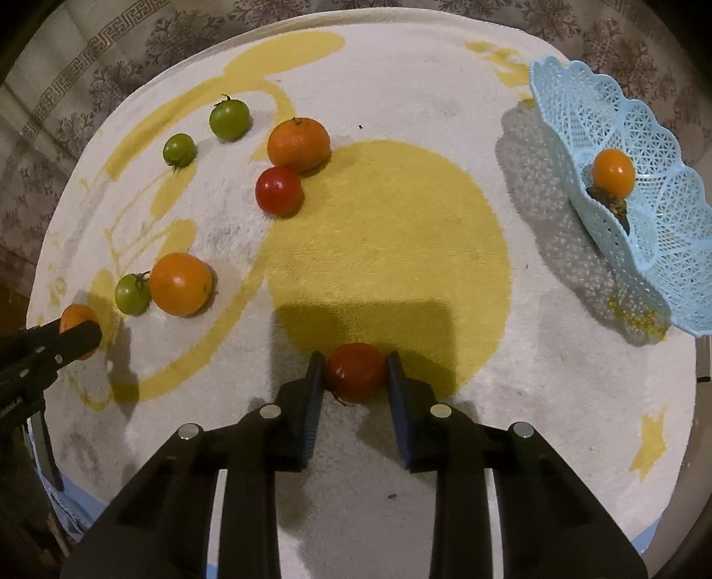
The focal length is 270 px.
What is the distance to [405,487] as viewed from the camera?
0.111m

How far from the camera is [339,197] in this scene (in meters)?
0.155

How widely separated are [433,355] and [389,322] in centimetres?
2.7

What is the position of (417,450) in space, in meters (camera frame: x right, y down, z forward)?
(0.017, 0.043, 0.064)

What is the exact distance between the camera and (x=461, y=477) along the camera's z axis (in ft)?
0.162

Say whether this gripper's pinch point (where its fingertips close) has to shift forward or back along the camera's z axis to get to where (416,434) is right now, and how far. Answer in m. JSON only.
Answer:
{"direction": "back", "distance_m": 0.060}

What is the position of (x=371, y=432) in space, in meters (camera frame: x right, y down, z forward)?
(0.009, 0.068, 0.121)

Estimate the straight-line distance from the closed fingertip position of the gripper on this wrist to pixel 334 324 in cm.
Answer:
2.4

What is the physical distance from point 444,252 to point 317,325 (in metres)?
0.076

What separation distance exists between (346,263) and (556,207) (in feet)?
0.443

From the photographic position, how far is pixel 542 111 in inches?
3.40

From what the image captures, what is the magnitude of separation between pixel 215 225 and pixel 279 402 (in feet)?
0.435

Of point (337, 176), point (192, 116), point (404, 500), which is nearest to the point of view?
point (404, 500)

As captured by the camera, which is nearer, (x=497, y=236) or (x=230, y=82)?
(x=497, y=236)

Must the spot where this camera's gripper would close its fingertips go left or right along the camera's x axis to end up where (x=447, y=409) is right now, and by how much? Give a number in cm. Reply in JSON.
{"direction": "right", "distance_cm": 2.8}

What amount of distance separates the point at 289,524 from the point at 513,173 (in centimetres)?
25.0

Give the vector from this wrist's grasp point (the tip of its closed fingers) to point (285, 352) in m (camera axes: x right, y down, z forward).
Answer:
(-0.036, -0.005, 0.007)

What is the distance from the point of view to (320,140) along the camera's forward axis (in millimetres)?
144

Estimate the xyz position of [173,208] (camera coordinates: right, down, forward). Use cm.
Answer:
(-14.1, -6.5, 17.5)

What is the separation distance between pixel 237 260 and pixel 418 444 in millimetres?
138

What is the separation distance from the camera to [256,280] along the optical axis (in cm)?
14.9

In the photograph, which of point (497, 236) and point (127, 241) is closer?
point (497, 236)

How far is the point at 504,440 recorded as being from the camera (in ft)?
0.210

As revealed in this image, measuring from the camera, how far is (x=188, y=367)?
0.141 metres

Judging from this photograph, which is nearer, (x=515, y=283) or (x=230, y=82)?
(x=515, y=283)

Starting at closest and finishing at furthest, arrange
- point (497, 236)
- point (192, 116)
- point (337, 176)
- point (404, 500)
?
point (404, 500) → point (497, 236) → point (337, 176) → point (192, 116)

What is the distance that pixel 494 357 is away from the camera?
0.119m
